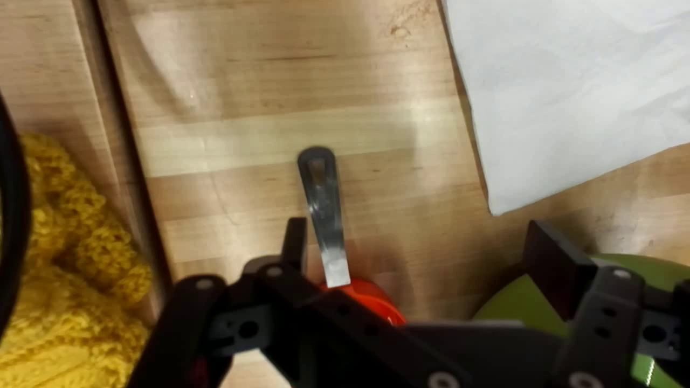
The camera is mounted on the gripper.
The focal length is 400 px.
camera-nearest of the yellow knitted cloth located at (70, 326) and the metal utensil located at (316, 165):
yellow knitted cloth
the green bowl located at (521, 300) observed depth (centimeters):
20.7
